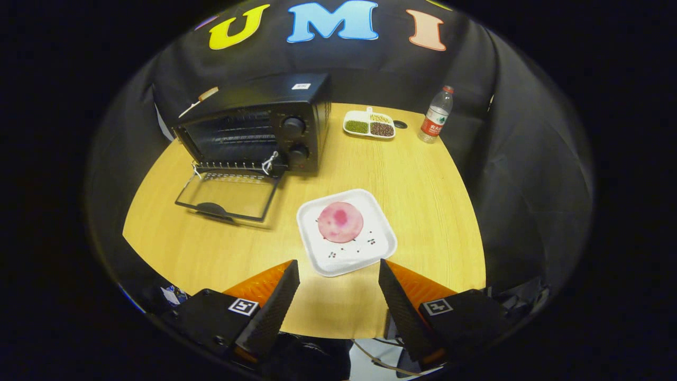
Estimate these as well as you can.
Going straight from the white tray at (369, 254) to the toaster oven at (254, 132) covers 16.6 inches.
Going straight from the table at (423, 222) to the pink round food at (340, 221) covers 6.4 inches.
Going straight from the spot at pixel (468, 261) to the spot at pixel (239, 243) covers 17.7 inches.
